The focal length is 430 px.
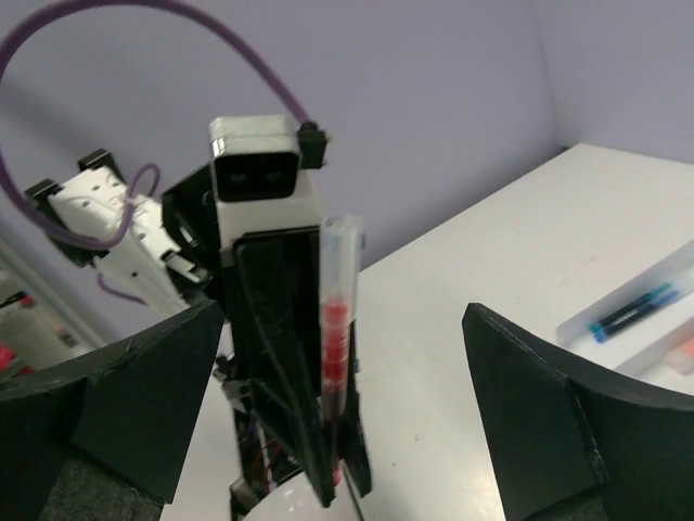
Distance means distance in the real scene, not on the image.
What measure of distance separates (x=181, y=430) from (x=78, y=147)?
2.167ft

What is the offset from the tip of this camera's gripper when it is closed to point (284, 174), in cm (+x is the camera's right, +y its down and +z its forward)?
(-3.0, -6.1, 6.5)

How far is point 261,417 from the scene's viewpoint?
22.8 cm

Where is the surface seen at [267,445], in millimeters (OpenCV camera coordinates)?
(-121, 255, 574)

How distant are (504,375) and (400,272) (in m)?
0.675

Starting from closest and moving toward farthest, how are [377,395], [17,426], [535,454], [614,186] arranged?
[17,426] → [535,454] → [377,395] → [614,186]

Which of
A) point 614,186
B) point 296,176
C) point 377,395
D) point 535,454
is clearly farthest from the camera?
point 614,186

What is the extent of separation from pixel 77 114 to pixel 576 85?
2.842 ft

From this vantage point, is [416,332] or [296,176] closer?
[296,176]

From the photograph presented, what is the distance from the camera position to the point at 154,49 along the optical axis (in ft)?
2.015

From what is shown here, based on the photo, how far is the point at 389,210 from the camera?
2.830ft

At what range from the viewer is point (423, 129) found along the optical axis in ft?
2.697

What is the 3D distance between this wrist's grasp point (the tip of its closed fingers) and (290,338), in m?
0.064

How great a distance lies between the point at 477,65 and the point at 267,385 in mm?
782

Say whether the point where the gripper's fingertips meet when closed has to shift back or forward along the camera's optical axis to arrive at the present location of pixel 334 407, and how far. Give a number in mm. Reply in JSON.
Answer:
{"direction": "forward", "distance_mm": 31}

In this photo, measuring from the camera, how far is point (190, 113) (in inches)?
26.11

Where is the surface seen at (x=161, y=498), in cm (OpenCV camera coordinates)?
(-5.0, 6.1, 10.7)

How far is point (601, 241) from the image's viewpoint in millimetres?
633

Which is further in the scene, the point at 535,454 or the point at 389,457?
the point at 389,457

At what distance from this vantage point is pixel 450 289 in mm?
690

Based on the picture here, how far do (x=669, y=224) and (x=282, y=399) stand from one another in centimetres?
63.6

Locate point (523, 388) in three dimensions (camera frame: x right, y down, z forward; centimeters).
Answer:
(3.8, 3.0, 9.6)

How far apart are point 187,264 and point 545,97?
836 millimetres

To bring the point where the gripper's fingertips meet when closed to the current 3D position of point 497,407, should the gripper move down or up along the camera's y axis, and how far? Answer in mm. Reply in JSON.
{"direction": "down", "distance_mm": 22}

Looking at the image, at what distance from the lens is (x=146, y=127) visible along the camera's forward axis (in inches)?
25.55

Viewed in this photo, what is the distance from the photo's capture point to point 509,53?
0.823 metres

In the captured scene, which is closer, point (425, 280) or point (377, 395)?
point (377, 395)
